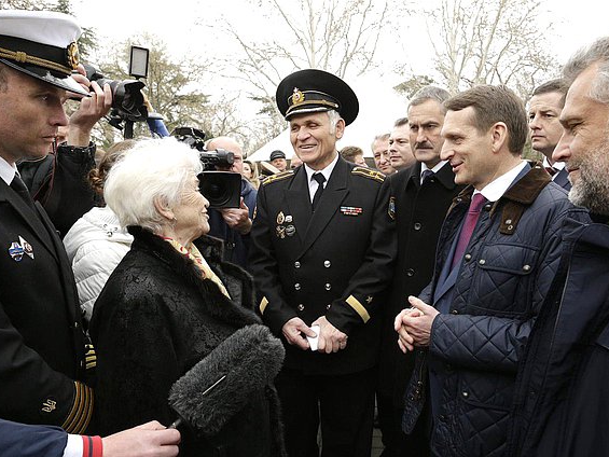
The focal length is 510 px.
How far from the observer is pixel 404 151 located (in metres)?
5.59

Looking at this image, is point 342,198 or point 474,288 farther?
point 342,198

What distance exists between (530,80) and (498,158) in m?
23.4

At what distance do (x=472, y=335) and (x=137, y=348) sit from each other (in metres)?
1.36

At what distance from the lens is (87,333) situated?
2.33 meters

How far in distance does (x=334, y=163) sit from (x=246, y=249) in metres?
1.24

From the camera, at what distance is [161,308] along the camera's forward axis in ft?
6.60

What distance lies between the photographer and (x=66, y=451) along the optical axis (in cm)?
142

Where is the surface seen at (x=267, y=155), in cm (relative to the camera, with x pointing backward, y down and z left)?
(-1480, -212, 106)

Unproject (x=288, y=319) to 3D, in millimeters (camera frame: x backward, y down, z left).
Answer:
(-3174, 570, 99)

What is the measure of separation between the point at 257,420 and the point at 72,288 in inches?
36.7

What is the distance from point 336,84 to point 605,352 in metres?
2.70

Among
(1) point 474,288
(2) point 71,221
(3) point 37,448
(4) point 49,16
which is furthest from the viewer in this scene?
(2) point 71,221

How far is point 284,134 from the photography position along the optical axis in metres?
14.8

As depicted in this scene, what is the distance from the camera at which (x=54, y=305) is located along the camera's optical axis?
183cm

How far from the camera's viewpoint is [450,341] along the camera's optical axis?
2.19m

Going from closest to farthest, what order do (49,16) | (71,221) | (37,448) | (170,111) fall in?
1. (37,448)
2. (49,16)
3. (71,221)
4. (170,111)

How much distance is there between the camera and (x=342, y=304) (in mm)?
3130

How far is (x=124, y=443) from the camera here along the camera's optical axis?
61.9 inches

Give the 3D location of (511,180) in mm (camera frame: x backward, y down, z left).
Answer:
(-2444, -235, -1016)

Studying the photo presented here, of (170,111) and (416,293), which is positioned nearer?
(416,293)

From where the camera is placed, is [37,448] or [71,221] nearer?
[37,448]

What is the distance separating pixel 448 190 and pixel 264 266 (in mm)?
1299
